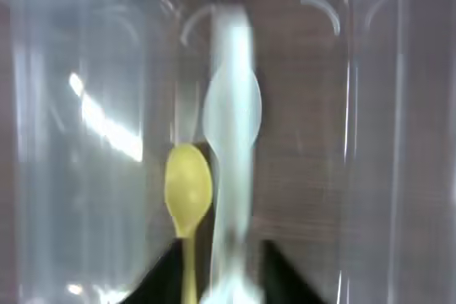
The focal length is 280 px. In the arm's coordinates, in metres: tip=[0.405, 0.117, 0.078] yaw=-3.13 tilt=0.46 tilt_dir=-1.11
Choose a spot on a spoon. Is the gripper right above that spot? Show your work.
Spoon: at (187, 180)
Where the gripper would land: (251, 203)
Error right in the image ≈ -0.038 m
Error up in the image ≈ 0.015 m
Image right, in the arm's axes = (cos(yaw), sin(yaw)) = (cos(-3.13), sin(-3.13)) = (-1.000, -0.012)
Image up, in the arm's axes = (-sin(yaw), cos(yaw)) = (0.012, -1.000)
Move = error right × image right + error up × image up = -0.038 × (-1.000, -0.012) + 0.015 × (0.012, -1.000) = (0.038, -0.015) m
New position = tip + move = (0.405, 0.117) + (0.038, -0.015) = (0.443, 0.102) m
Distance to move = √(0.038² + (-0.015)²) = 0.041 m
Lined up (within 0.02 m)? 0.041 ≥ 0.02, so no
